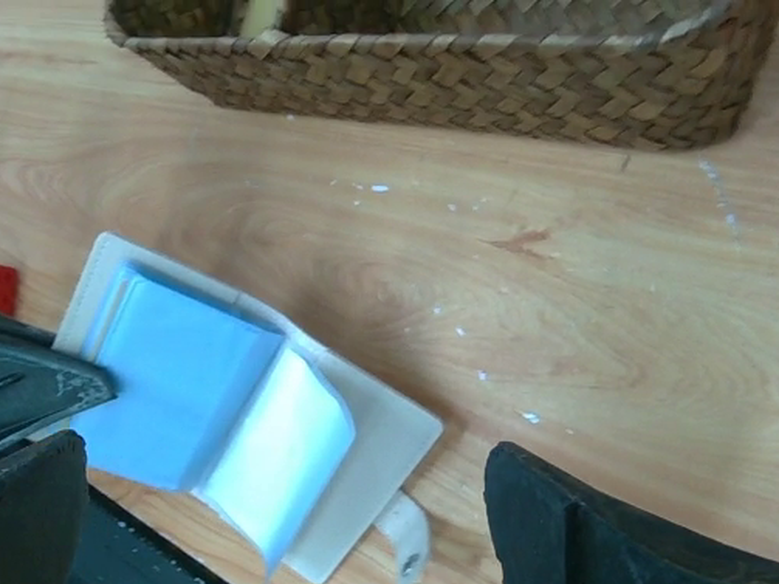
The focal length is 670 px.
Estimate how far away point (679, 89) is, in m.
0.195
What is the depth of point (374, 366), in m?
0.305
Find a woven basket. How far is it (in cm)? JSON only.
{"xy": [624, 73], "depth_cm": 19.3}
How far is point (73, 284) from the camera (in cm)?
43.3
